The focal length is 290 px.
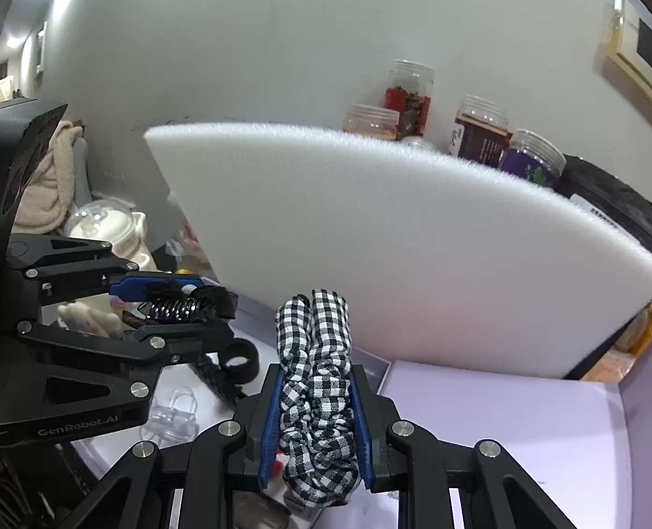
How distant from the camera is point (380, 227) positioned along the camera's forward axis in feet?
0.48

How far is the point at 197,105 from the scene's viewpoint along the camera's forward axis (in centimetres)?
50.0

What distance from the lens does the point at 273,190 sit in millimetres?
155

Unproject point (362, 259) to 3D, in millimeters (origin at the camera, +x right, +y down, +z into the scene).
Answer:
(22, -3, 172)

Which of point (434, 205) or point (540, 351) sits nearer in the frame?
point (434, 205)

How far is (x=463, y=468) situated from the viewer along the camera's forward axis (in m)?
0.06

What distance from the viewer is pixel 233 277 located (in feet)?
0.89

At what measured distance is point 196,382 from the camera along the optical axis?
25.1cm

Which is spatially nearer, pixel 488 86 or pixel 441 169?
pixel 441 169

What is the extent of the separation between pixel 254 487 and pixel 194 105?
25.64 inches

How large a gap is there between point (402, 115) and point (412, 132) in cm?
2.5

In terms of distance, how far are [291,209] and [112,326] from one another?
0.616 ft

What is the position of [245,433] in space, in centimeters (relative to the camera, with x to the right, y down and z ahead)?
(-2.3, 4.9, 7.1)

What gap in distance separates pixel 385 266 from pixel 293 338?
76mm

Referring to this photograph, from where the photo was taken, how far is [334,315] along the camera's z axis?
5.00 inches

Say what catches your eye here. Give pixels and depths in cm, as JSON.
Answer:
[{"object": "black-and-white checked cloth hair scrunchie", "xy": [317, 389], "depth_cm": 9.4}]

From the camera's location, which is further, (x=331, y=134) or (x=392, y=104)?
(x=392, y=104)

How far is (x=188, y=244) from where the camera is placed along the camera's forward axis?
0.34 meters
